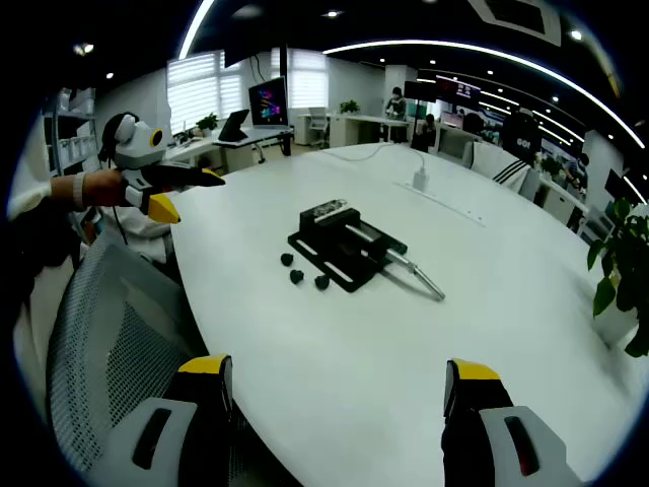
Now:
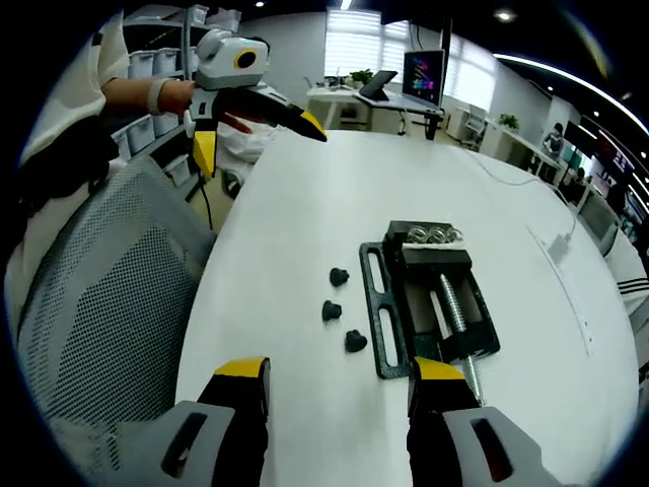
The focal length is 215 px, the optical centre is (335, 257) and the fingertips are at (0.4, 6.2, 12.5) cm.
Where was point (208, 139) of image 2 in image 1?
[164, 198]
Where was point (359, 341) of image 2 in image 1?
[323, 278]
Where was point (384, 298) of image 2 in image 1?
[320, 256]
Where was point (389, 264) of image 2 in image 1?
[313, 234]
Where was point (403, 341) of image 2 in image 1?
[346, 268]
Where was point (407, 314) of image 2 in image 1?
[339, 251]
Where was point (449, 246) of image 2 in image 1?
[340, 209]
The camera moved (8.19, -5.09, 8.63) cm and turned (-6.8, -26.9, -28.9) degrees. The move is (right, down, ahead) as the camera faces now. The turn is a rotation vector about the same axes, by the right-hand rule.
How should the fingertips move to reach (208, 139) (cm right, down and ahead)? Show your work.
In image 1: (164, 198)
Lens distortion: large, but it mostly cancels out here
Without the rotation = (164, 198) rotated by (6.8, 26.9, 28.9) degrees = (329, 140)
Disparity in x = 329 - 208 = 121 px
Pixels from centre = 329 - 335 = -6 px
Depth = (focal length * move right - pixels from centre * move ahead) / disparity = (215 * 8.19 - (-6) * 8.63) / 121 = (1760.85 - (-51.78)) / 121 = 1812.63 / 121 = 15.0 cm
Right of the camera ~ -11.7 cm
Down from the camera ~ -10.8 cm
From the fingertips = (right, down, depth) - fingertips = (-11.7, -10.8, 15.0) - (0.4, 6.2, 12.5) = (-12.1, -17.0, 2.5) cm
Between the fingers? no
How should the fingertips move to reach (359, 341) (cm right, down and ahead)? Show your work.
In image 1: (323, 278)
Lens distortion: small
Without the rotation = (323, 278) rotated by (6.8, 26.9, 28.9) degrees = (422, 271)
Disparity in y = 271 - 341 = -70 px
Pixels from centre = 271 - 257 = 14 px
Depth = (focal length * move down - pixels from centre * move ahead) / disparity = (215 * (-5.09) - 14 * 8.63) / (-70) = (-1094.35 - 120.82) / (-70) = -1215.17 / (-70) = 17.4 cm
Right of the camera ~ 2.0 cm
Down from the camera ~ 7.2 cm
From the fingertips = (right, down, depth) - fingertips = (2.0, 7.2, 17.4) - (0.4, 6.2, 12.5) = (1.6, 1.0, 4.9) cm
Between the fingers? no
